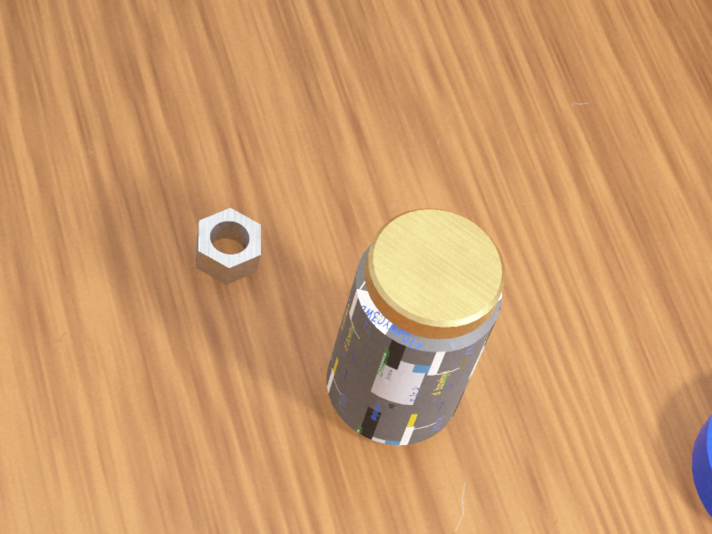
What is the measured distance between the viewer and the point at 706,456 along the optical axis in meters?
0.867

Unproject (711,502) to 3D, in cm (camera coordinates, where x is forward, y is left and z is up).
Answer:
(86.8, -17.8, -11.8)

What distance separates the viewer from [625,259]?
949mm

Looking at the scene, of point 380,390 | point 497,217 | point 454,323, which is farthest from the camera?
point 497,217

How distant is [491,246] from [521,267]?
14.7 cm

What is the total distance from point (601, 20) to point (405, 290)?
334 millimetres

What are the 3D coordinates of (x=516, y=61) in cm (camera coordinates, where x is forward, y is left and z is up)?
(101.1, -9.4, 11.9)

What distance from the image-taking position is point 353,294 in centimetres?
79.8

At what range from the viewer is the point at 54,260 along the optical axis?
2.927 feet

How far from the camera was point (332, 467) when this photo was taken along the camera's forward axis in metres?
0.855

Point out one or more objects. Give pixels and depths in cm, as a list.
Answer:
- nut [233,230]: 90.9 cm

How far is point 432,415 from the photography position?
838 millimetres

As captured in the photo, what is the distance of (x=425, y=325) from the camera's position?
2.514ft

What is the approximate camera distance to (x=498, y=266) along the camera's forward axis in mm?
786

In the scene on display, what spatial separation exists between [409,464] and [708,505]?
0.499 feet

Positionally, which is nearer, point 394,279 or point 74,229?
point 394,279

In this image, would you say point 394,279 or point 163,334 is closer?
point 394,279

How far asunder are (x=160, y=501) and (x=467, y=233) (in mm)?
197
